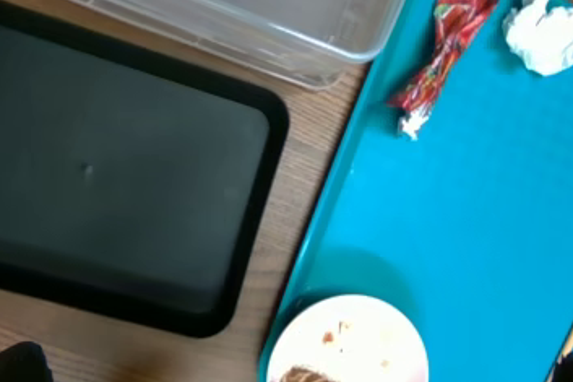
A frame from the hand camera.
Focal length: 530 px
**Question:** To bring the white tissue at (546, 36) to the bowl at (351, 338), should the robot move it toward the left or the right side of the image?
**Answer:** Left

**Question:** On the screen, which way vertically is the bowl at (351, 338) from the white tissue? Up or down?
**Answer:** Down

